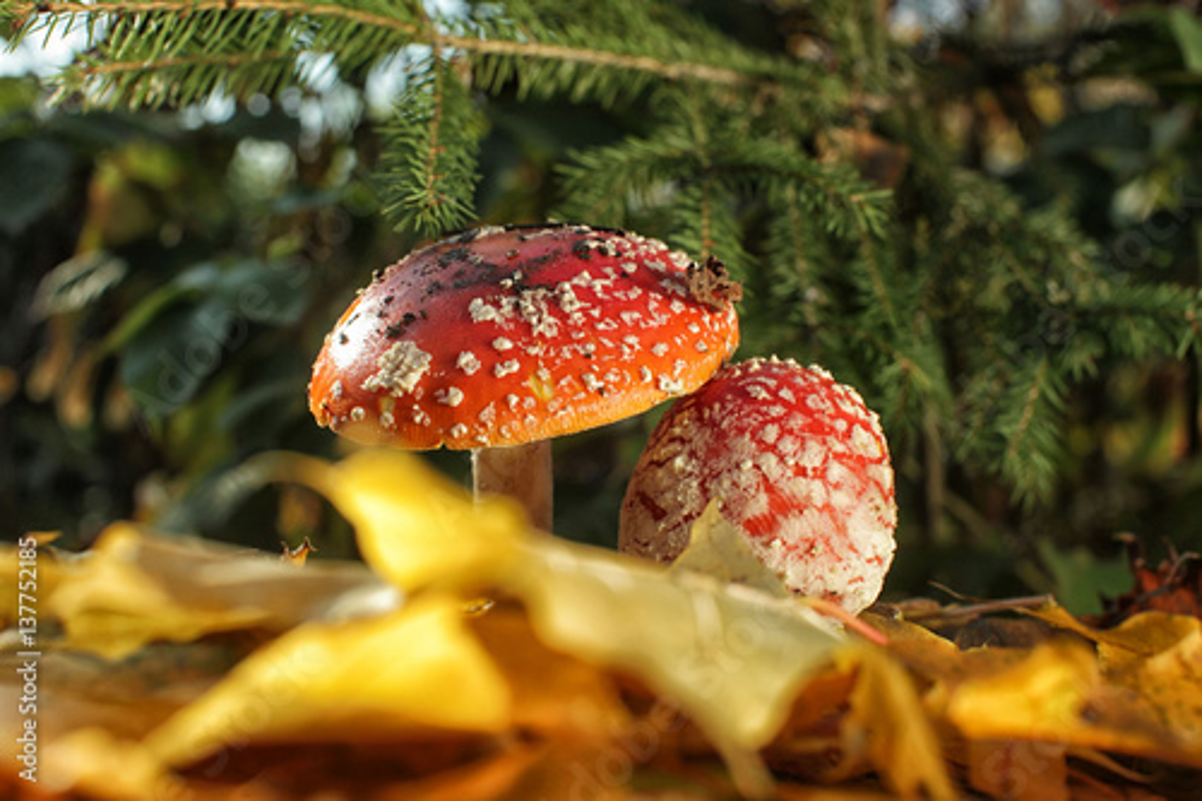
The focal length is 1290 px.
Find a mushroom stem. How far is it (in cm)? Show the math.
Pixel: (518, 477)
Edge pixels: (474, 451), (549, 501)
Size in pixels = sqrt((549 - 474)^2 + (501 - 451)^2) = 90 px
Actual size: about 3.0 cm
Depth = focal length * actual size / size in pixels = 1290 * 3.0 / 90 = 43.0 cm
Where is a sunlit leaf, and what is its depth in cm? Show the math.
Pixel: (349, 684)
Edge pixels: (152, 732), (489, 660)
Size in pixels = sqrt((489 - 152)^2 + (732 - 660)^2) = 345 px
Actual size: about 6.4 cm
Depth = focal length * actual size / size in pixels = 1290 * 6.4 / 345 = 23.9 cm
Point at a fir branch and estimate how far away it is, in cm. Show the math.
Pixel: (431, 152)
Edge pixels: (424, 232), (436, 54)
Size in pixels = sqrt((436 - 424)^2 + (232 - 54)^2) = 178 px
Actual size: about 6.0 cm
Depth = focal length * actual size / size in pixels = 1290 * 6.0 / 178 = 43.5 cm
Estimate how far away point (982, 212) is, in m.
0.503
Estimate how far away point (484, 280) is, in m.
0.382
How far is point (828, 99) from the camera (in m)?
0.527
